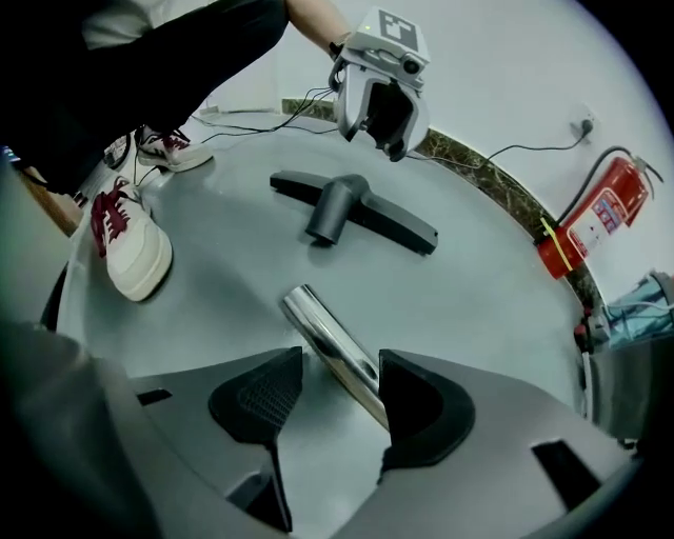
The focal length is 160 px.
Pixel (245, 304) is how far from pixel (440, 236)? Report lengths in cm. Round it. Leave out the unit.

29

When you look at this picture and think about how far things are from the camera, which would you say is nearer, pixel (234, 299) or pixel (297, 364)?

pixel (297, 364)

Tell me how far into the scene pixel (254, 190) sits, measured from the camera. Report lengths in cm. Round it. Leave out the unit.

24

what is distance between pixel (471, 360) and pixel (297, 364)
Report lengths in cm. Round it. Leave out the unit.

19

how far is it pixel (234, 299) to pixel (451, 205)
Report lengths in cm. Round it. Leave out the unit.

43

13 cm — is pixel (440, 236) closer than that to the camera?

Nope

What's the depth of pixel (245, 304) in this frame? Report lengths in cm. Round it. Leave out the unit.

15

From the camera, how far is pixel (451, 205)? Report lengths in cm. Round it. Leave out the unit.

30

